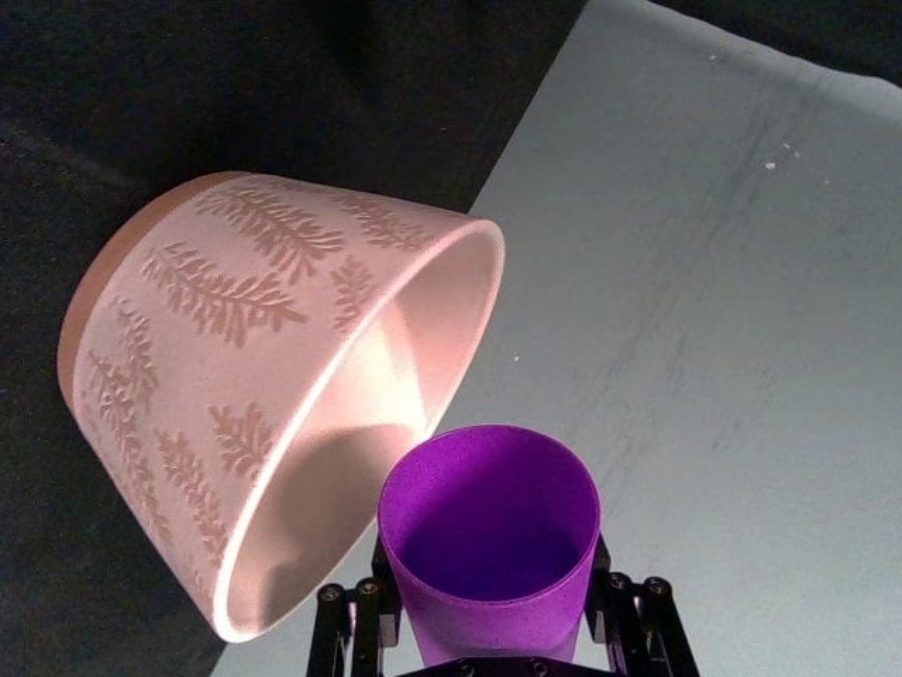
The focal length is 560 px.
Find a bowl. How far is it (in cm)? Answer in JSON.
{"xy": [213, 367], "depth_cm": 11.0}
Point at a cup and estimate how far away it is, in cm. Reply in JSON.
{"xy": [491, 528], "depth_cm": 16.0}
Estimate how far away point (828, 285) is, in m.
0.586
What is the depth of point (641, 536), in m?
0.608
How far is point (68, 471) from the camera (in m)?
0.167
